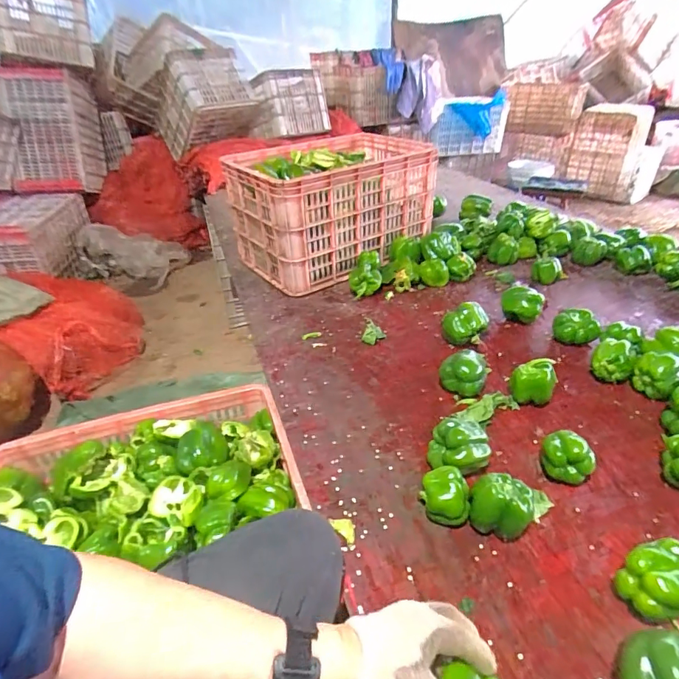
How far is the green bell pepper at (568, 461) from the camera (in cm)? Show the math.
Edges: (539, 458), (596, 458)
True size: about 8.0 cm
Size in the image = 596 - 539 = 57 px
Focal length: about 440 px
Depth = focal length * true size / size in the image = 440 * 8.0 / 57 = 61.8 cm
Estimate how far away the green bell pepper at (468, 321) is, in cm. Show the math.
Edges: (441, 324), (489, 324)
True size: about 9.7 cm
Size in the image = 489 - 441 = 48 px
Depth = focal length * true size / size in the image = 440 * 9.7 / 48 = 88.9 cm
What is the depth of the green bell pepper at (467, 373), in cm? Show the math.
Edges: (438, 372), (489, 372)
True size: about 9.1 cm
Size in the image = 489 - 438 = 51 px
Depth = focal length * true size / size in the image = 440 * 9.1 / 51 = 78.5 cm
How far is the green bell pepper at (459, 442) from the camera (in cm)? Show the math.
Edges: (427, 450), (491, 449)
True size: about 9.2 cm
Size in the image = sqrt((491 - 427)^2 + (450 - 449)^2) = 64 px
Depth = focal length * true size / size in the image = 440 * 9.2 / 64 = 63.2 cm
